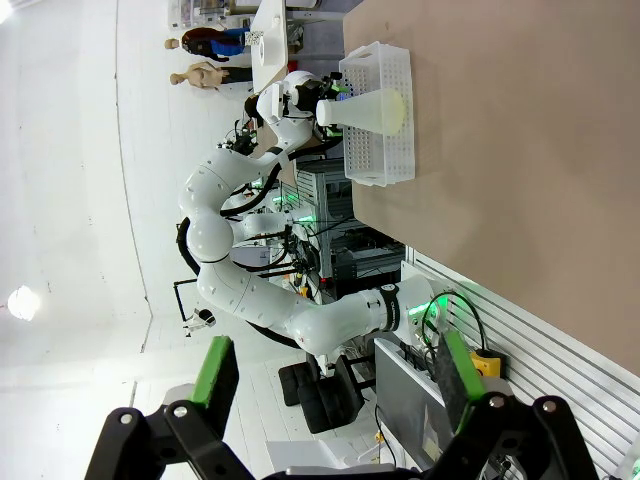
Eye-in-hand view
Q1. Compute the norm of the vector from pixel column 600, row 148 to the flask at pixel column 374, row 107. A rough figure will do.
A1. ~44 centimetres.

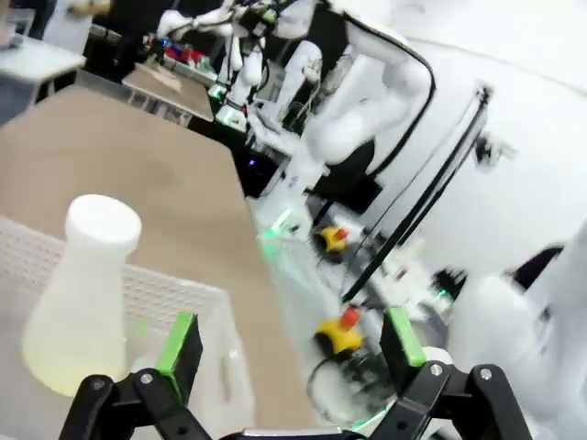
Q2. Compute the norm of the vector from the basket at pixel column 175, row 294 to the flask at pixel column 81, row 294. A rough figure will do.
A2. ~15 centimetres.

